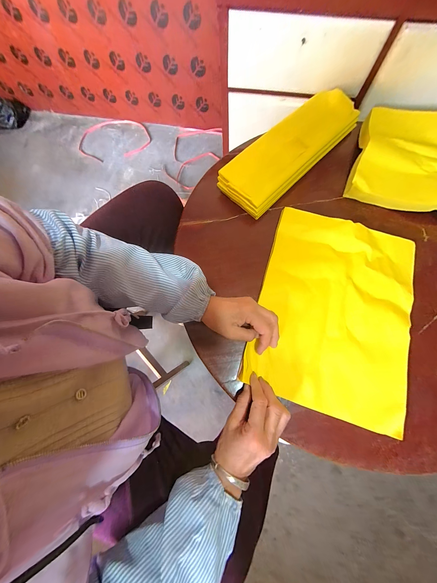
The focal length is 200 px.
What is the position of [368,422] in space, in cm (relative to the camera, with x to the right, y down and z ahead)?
(23.7, 20.6, 30.8)

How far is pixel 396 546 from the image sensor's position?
63.0cm

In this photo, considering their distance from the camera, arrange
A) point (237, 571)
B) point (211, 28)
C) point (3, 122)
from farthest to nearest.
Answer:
point (3, 122), point (211, 28), point (237, 571)

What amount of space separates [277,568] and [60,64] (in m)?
2.380

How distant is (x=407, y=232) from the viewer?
0.412 m

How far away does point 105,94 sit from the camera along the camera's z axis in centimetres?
110.3

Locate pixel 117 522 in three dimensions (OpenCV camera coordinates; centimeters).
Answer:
(-14.8, 33.9, 28.7)

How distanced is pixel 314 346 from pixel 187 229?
34.8 centimetres

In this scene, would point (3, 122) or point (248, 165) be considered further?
point (3, 122)

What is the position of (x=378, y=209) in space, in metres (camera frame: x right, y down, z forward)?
(0.346, -0.177, 0.423)

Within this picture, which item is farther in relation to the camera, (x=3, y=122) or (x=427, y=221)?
(x=3, y=122)

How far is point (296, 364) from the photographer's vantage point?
1.136 ft

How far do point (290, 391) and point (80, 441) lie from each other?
0.294 metres

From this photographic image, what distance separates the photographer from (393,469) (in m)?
0.301

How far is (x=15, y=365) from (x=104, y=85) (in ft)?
5.170

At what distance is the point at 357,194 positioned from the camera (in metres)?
0.422

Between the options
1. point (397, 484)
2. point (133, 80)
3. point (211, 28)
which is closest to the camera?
point (397, 484)

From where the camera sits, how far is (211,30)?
788 millimetres

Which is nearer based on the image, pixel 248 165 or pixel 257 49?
pixel 248 165

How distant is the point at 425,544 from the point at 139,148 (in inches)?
81.50

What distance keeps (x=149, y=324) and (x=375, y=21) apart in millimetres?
804

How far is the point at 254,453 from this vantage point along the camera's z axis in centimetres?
26.6

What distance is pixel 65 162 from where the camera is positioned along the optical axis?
3.725ft
